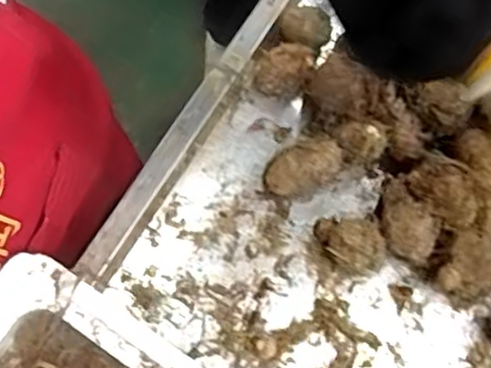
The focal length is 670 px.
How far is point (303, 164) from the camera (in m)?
0.493
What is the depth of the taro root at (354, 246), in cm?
48.8
